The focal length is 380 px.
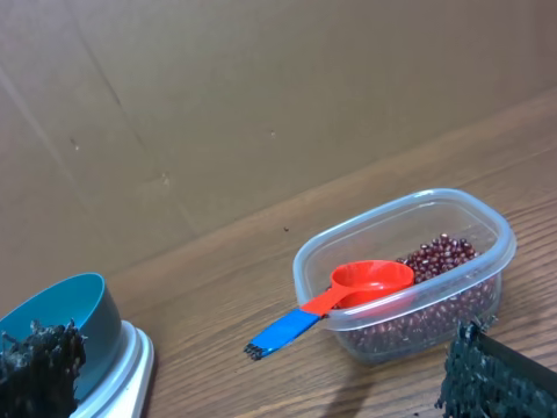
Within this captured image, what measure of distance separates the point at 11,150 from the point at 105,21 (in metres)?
0.253

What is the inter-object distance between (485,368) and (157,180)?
58.7 centimetres

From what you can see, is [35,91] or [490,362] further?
[35,91]

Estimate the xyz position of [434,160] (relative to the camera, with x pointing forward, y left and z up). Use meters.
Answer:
(0.539, -0.221, 0.069)

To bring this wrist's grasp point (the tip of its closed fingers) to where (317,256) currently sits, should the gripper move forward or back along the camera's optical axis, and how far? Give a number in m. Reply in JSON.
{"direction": "forward", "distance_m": 0.244}

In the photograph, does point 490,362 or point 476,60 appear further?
point 476,60

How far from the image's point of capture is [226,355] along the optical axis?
1.214 feet

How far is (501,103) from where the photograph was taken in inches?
23.33

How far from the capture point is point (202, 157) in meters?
0.598

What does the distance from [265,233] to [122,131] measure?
0.893ft

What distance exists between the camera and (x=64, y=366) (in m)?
0.086

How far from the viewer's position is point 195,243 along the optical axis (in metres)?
0.634

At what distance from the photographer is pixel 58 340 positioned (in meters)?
0.083

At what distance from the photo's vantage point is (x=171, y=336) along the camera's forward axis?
435mm

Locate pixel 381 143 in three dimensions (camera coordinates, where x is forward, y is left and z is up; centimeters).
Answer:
(60.6, -16.4, 10.5)

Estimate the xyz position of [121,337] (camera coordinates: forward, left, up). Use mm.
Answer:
(381, 162, -132)

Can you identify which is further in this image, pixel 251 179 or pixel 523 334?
pixel 251 179

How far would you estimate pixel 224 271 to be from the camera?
0.512m

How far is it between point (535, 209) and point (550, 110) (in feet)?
0.798

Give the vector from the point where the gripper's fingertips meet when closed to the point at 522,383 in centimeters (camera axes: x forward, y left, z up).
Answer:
(-2.5, -4.8, 0.2)

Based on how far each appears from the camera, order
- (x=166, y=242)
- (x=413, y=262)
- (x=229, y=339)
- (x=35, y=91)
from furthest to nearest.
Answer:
(x=166, y=242) > (x=35, y=91) > (x=229, y=339) > (x=413, y=262)

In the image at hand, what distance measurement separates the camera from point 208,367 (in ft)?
1.199

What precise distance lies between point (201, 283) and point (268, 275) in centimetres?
10.7

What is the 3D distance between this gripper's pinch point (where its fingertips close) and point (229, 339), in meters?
0.314

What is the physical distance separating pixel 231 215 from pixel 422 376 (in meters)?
0.426

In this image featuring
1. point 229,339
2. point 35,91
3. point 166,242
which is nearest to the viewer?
point 229,339

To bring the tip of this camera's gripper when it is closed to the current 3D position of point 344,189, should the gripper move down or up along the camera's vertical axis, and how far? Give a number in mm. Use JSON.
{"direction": "up", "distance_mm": 64}
